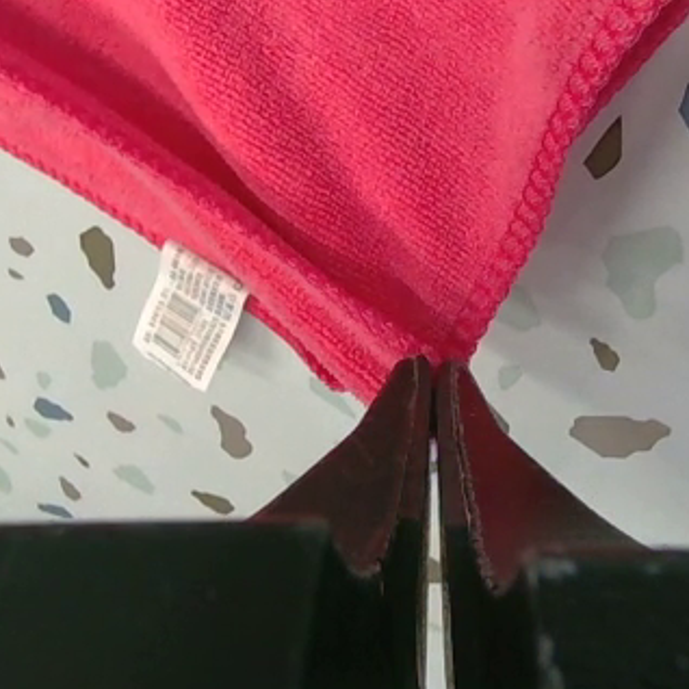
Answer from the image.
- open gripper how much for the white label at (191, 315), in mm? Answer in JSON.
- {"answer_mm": 23}
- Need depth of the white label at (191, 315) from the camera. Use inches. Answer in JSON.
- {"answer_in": 8.3}
